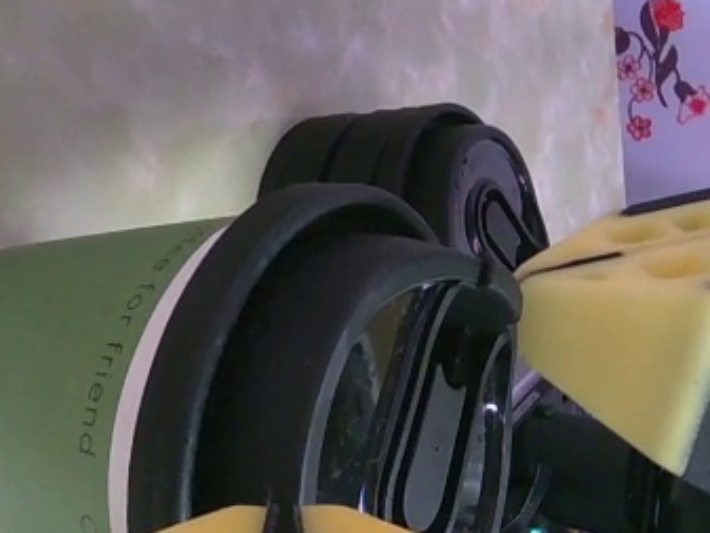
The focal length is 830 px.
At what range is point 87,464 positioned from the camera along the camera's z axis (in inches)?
4.50

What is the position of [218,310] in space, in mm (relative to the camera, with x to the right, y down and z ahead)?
(-18, 6, 107)

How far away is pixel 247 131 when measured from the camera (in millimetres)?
284

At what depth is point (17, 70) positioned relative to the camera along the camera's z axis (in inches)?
8.09

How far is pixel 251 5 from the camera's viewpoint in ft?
0.928

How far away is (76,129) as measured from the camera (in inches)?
8.77

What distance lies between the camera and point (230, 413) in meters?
0.107

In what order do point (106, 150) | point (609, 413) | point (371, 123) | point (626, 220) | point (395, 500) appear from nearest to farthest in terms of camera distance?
point (395, 500) < point (609, 413) < point (626, 220) < point (106, 150) < point (371, 123)

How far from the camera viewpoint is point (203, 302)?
10.8 centimetres

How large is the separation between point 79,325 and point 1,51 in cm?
10.9

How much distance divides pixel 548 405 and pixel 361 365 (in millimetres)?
389

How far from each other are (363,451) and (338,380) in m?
0.018

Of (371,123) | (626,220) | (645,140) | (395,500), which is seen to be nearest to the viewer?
(395,500)

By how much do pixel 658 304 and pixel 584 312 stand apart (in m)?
0.013

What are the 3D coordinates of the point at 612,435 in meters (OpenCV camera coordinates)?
(0.132, 0.087, 0.448)

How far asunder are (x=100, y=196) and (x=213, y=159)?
5.0 cm

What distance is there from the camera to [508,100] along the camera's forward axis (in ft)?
1.551

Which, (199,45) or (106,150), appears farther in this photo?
(199,45)

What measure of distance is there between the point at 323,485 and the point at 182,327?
29mm

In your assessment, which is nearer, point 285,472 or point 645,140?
point 285,472

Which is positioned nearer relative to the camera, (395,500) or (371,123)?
(395,500)

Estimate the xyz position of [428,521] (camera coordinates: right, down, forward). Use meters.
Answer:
(0.012, 0.042, 0.141)

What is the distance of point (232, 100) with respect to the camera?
27.7 centimetres
